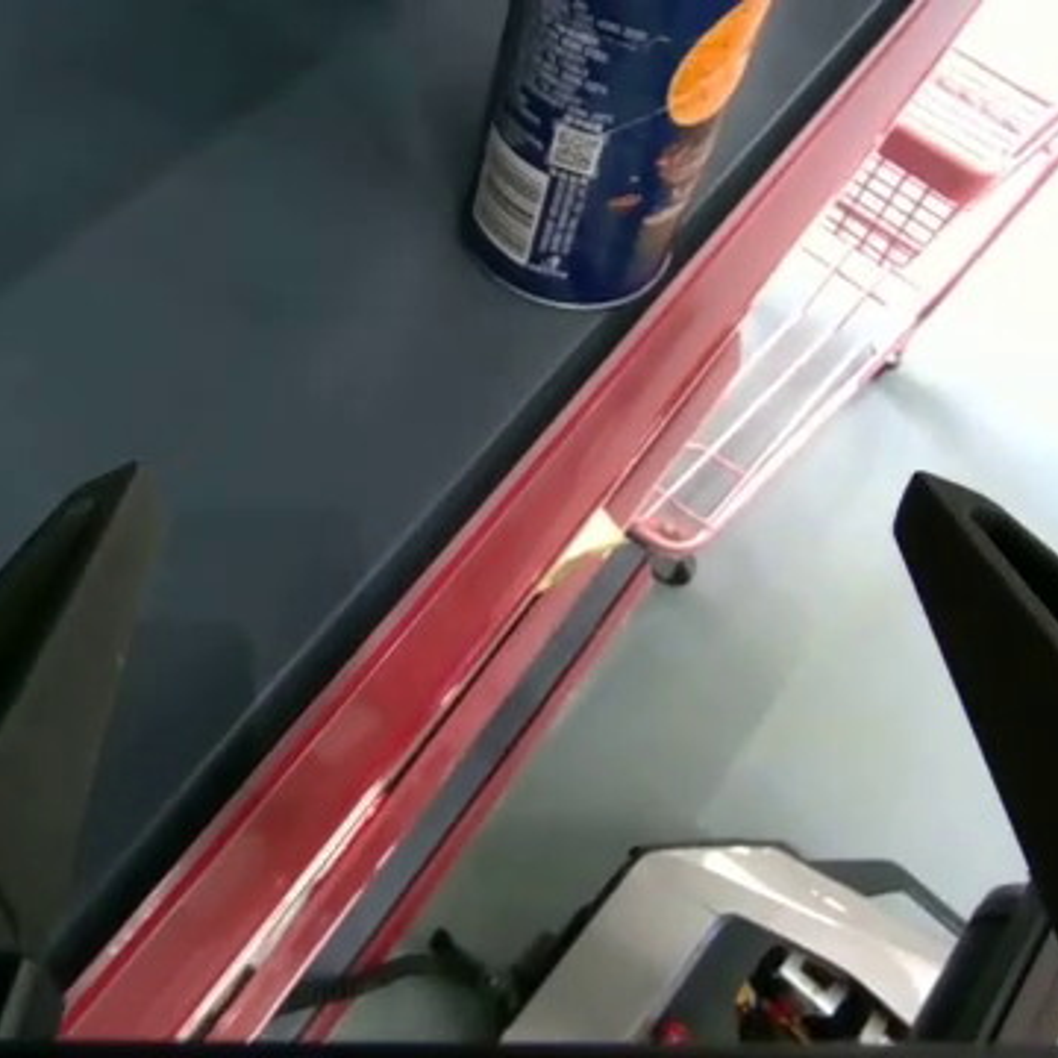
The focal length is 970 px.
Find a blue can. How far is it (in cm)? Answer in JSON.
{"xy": [621, 69], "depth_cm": 22.2}
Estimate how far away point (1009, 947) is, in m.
0.438
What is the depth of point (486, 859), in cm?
109.0
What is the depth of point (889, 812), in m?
1.197
